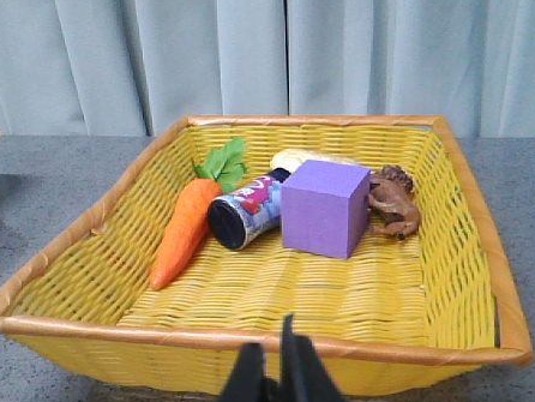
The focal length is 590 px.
(1) How far away from the viewer does the small can sit? Measure in cm. Leave out the unit.
Solution: 49.1
(2) What gripper opening do I need for the purple box? Measure in cm. Leave out the unit.
Solution: 7.5
(3) Need to know the nearer one: the toy carrot or the yellow basket at (407, 315).
Solution: yellow basket
